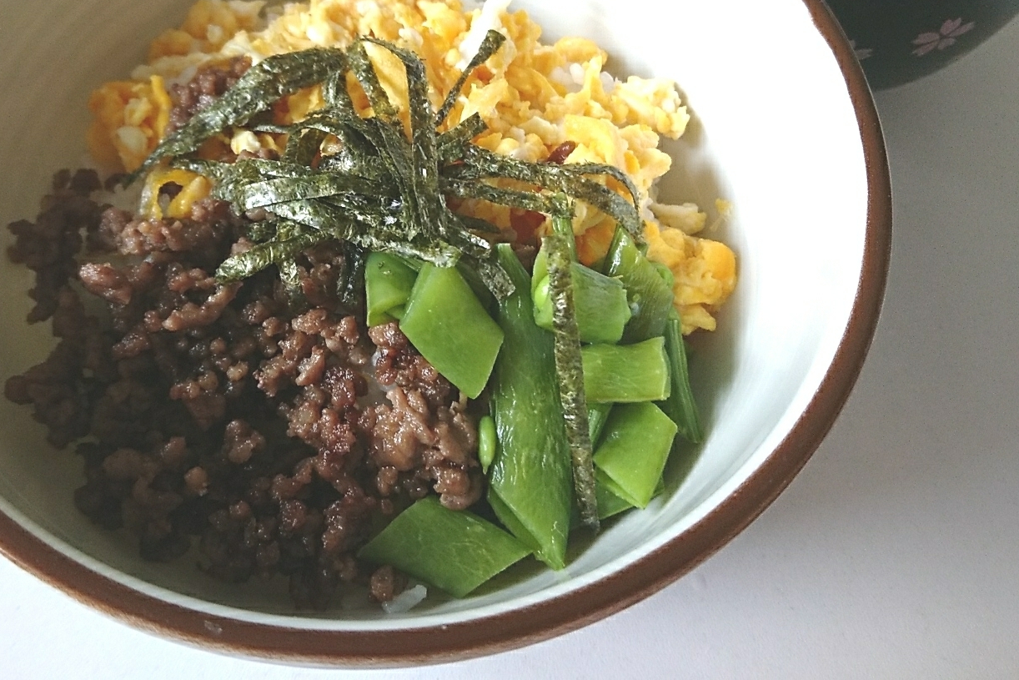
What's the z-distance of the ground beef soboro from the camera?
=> 19.3 cm
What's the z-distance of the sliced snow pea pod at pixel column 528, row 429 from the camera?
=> 18.2 cm
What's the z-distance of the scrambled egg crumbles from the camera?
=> 21.6 cm
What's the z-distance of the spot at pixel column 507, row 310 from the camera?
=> 19.0 cm
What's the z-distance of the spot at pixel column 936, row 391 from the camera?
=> 20.7 cm
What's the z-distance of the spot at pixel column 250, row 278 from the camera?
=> 20.1 cm
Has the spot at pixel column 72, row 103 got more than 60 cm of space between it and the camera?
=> no
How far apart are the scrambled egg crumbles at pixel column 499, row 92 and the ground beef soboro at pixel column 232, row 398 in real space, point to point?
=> 7.2 cm
